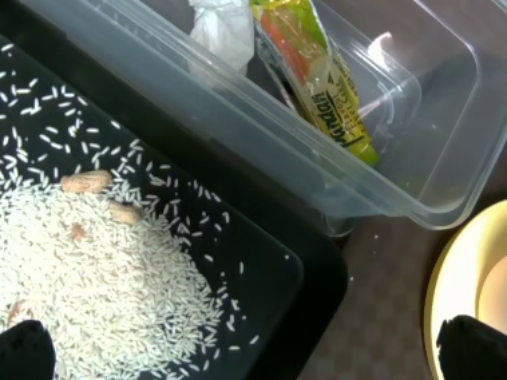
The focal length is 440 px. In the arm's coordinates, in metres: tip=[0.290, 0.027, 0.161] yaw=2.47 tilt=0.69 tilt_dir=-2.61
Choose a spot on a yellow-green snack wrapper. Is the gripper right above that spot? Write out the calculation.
Yellow-green snack wrapper: at (300, 54)
Spot straight below the gripper: (157, 295)
Error right in the image ≈ 0.080 m
Error up in the image ≈ 0.150 m
Image right, in the arm's axes = (cos(yaw), sin(yaw)) = (cos(2.47), sin(2.47)) = (-0.783, 0.622)
Image up, in the arm's axes = (-sin(yaw), cos(yaw)) = (-0.622, -0.783)
Move = error right * image right + error up * image up = 0.080 * (-0.783, 0.622) + 0.150 * (-0.622, -0.783) = (-0.156, -0.068) m
Goal = tip + move = (0.290, 0.027) + (-0.156, -0.068) = (0.134, -0.041) m
Length of the move = sqrt((-0.156)^2 + (-0.068)^2) = 0.170 m
Lined up (within 0.02 m)? 0.170 >= 0.02, so no
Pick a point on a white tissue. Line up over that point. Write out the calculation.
White tissue: at (222, 31)
Spot straight below the gripper: (157, 295)
Error right in the image ≈ 0.026 m
Error up in the image ≈ 0.150 m
Image right, in the arm's axes = (cos(yaw), sin(yaw)) = (cos(2.47), sin(2.47)) = (-0.783, 0.622)
Image up, in the arm's axes = (-sin(yaw), cos(yaw)) = (-0.622, -0.783)
Move = error right * image right + error up * image up = 0.026 * (-0.783, 0.622) + 0.150 * (-0.622, -0.783) = (-0.114, -0.101) m
Goal = tip + move = (0.290, 0.027) + (-0.114, -0.101) = (0.176, -0.074) m
Length of the move = sqrt((-0.114)^2 + (-0.101)^2) = 0.152 m
Lined up before the move (within 0.02 m)? 0.152 >= 0.02, so no
